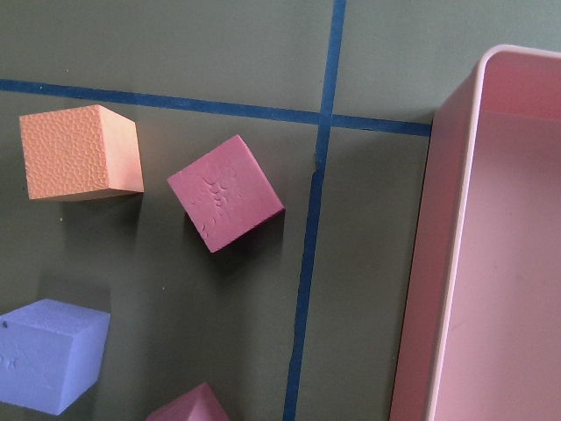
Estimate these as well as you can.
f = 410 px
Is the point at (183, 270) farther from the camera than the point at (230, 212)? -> yes
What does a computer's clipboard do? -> It temporarily holds text or files you have copied or cut so you can paste them elsewhere.
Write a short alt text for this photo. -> Colourful blocks lie on a grey surface marked with blue lines, next to a pink tray.
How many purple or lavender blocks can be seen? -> Just one
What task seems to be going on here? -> Possibly putting blocks in a tray
